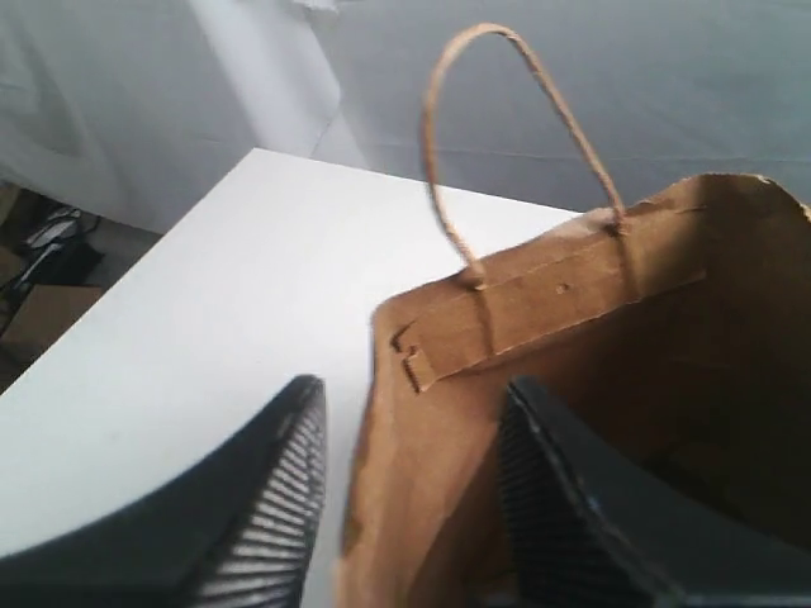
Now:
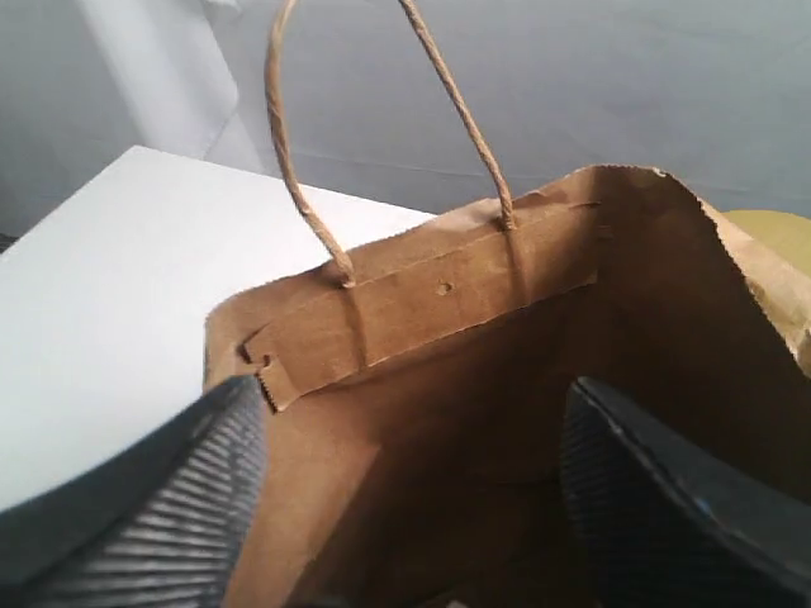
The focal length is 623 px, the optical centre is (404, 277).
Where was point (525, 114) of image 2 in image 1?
[624, 98]
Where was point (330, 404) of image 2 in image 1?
[462, 386]
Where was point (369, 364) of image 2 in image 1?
[496, 352]
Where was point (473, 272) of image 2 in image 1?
[588, 274]
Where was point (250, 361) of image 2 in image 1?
[400, 351]
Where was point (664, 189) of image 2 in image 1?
[768, 195]
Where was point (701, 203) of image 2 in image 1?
[804, 209]
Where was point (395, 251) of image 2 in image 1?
[521, 257]
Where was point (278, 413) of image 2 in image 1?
[420, 393]
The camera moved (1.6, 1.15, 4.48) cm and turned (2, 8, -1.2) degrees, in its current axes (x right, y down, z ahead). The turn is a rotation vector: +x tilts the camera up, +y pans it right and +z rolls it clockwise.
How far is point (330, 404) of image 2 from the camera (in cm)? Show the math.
Same point in image 1: (462, 386)
Lens distortion: small
With the camera's turn undone = (462, 386) rotated by (-2, -8, 1.2) degrees = (372, 409)
Parallax in x = 372 − 330 = 42 px
Pixels from centre = 372 − 404 = -32 px
Depth = (focal length × move right − pixels from centre × move ahead) / parallax = (623 × 1.6 − (-32) × 4.48) / 42 = (996.8 − (-143.36)) / 42 = 1140.16 / 42 = 27.1 cm
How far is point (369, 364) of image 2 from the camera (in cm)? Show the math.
Same point in image 1: (496, 352)
Lens distortion: small
With the camera's turn undone = (496, 352) rotated by (-2, -8, 1.2) degrees = (407, 374)
Parallax in x = 407 − 369 = 38 px
Pixels from centre = 407 − 404 = 3 px
Depth = (focal length × move right − pixels from centre × move ahead) / parallax = (623 × 1.6 − 3 × 4.48) / 38 = (996.8 − 13.44) / 38 = 983.36 / 38 = 25.9 cm
